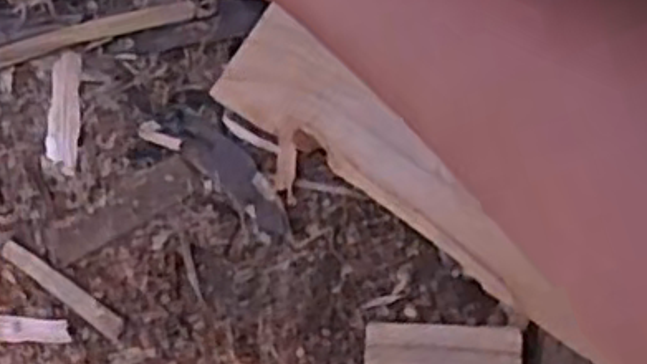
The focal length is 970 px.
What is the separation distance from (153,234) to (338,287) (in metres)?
0.11

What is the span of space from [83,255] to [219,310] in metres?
0.09

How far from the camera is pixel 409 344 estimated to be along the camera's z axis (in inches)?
21.71

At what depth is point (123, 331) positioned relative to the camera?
545mm

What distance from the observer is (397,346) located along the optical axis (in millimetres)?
554

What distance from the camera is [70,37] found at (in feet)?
1.90

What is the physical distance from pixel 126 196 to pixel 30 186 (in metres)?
0.06

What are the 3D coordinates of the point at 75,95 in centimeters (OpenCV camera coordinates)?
(-15.2, -5.3, 58.1)

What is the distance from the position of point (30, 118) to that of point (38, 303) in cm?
12.1

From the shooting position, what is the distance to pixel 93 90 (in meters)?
0.58

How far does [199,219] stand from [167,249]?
0.03m

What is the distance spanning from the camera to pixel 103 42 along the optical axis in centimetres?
58.7

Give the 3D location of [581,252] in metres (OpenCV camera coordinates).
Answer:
(0.057, 0.016, 0.228)

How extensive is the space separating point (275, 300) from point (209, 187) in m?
0.08

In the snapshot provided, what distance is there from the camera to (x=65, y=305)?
0.54 meters

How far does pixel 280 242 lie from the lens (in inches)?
22.24

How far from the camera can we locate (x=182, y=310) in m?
0.56

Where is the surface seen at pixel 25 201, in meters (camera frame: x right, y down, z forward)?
(-0.174, 0.011, 0.553)
